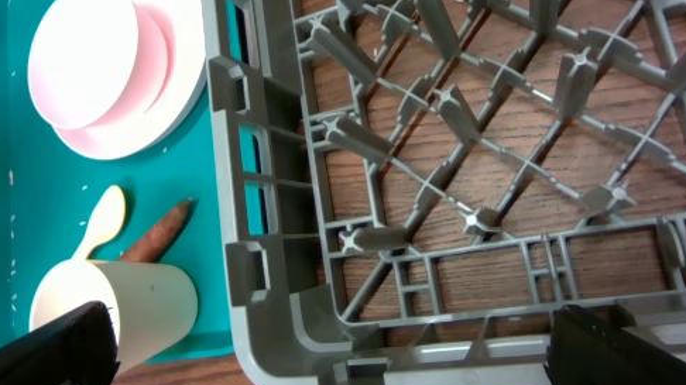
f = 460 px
- If you kept only the pixel columns with index above width / 2, would the small bowl at (98, 64) still be visible?
= no
- Which half of the photo, right or left, would you crop off to get rid of the part of the teal tray at (47, 184)?
= left
